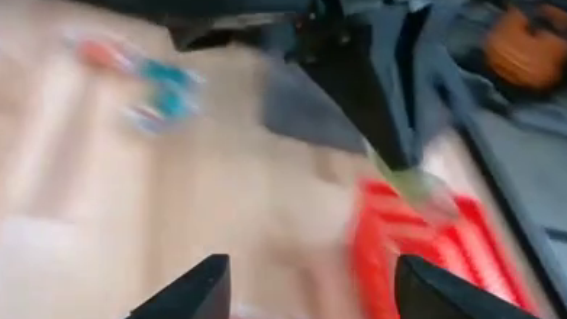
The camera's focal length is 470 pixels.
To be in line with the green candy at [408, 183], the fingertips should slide 50 mm right.
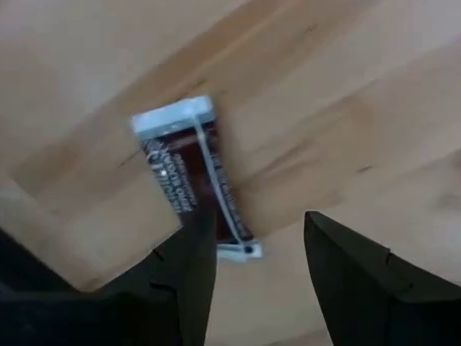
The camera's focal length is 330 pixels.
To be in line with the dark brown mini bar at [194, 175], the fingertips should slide 25 mm left.
